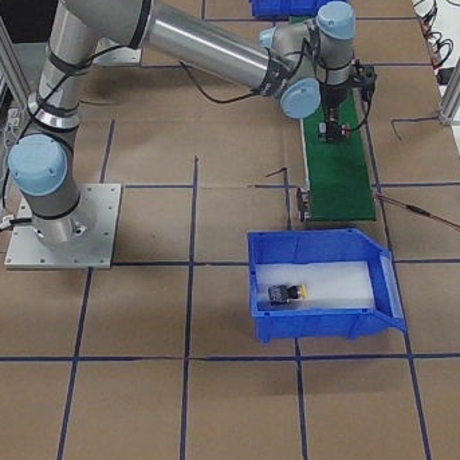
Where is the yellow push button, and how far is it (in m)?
(278, 294), 1.073 m
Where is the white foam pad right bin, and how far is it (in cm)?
(330, 286), 111.2 cm
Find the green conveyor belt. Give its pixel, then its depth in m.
(338, 173), 1.233 m
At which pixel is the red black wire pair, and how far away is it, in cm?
(407, 205), 126.0 cm
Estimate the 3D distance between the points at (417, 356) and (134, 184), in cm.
81.6
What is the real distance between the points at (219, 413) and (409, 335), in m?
0.45
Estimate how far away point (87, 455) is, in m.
0.97
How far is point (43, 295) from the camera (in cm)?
114.2
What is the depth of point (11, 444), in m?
0.97
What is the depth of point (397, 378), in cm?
103.3
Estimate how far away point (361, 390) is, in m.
1.02
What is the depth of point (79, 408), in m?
1.01
